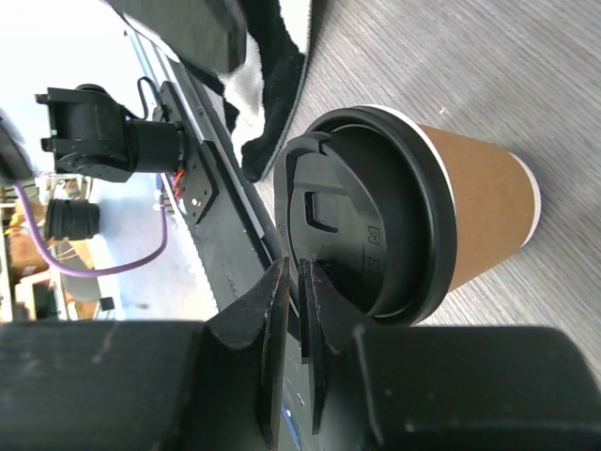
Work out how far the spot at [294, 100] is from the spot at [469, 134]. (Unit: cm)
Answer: Looks like 15.1 cm.
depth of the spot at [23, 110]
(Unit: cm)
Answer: It's roughly 33.2 cm from the lens.
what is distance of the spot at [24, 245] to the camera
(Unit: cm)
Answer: The spot at [24, 245] sits about 334.3 cm away.
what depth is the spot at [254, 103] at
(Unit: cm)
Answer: 32.8 cm, roughly.
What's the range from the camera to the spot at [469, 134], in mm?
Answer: Maybe 204 mm.
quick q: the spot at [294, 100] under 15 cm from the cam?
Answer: No.
